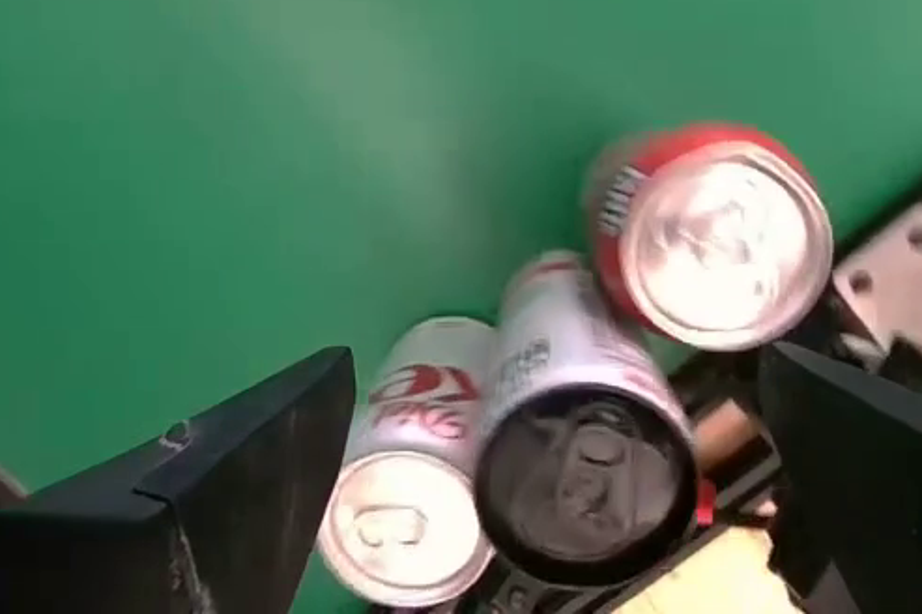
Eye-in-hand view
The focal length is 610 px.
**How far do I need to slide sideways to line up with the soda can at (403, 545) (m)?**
0.048m left

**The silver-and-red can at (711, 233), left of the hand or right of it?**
right

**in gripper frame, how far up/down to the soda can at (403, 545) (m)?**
0.093m down

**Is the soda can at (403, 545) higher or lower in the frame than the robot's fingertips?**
lower

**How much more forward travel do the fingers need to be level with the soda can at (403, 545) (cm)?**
5.6cm

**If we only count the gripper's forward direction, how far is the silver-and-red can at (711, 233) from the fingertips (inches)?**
2.6in

